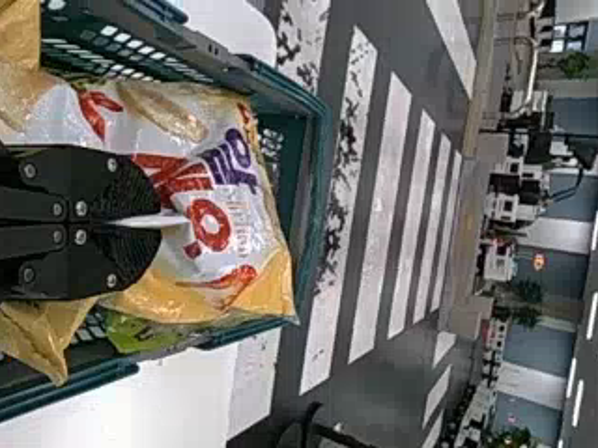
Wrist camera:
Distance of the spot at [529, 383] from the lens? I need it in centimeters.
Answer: Approximately 1278.4 cm
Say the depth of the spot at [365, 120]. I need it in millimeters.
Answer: Approximately 2741 mm
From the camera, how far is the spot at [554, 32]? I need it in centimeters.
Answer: Approximately 1278.9 cm
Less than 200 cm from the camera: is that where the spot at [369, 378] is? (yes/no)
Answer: No
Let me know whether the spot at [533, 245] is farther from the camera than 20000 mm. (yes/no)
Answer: No
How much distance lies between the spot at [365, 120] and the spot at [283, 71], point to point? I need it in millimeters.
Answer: Approximately 1027 mm
